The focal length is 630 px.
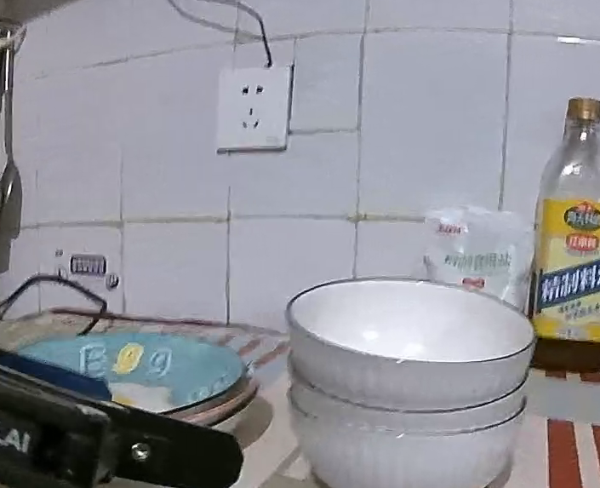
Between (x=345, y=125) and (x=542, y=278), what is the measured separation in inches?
10.46

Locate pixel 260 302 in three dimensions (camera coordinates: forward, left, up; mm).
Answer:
(728, 46, -66)

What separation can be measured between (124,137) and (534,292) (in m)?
0.523

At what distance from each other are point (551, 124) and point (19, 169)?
695 millimetres

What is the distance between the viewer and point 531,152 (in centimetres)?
61.1

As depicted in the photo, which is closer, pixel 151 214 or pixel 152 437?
pixel 152 437

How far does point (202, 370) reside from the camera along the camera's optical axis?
439 mm

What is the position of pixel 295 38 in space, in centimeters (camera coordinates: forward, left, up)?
(69.1, 1.3, 23.2)

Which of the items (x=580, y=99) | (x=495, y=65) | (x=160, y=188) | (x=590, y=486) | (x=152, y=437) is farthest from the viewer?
(x=160, y=188)

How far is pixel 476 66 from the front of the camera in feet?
2.050

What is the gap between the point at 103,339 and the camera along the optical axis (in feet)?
1.582

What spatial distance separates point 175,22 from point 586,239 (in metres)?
0.536

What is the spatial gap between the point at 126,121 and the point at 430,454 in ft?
2.107

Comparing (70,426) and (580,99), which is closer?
(70,426)

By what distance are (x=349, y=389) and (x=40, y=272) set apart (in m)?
0.704

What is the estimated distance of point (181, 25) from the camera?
0.741 metres

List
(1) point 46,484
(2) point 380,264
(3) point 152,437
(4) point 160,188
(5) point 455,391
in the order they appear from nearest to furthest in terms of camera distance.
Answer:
(1) point 46,484, (3) point 152,437, (5) point 455,391, (2) point 380,264, (4) point 160,188

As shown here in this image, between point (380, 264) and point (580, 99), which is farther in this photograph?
point (380, 264)

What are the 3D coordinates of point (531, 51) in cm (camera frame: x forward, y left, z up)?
(60.3, -22.4, 20.7)

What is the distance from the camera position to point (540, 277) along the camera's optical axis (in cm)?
55.5

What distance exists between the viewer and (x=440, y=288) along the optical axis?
1.151 ft

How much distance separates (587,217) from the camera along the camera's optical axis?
535 millimetres

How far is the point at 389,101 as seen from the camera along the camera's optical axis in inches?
25.96
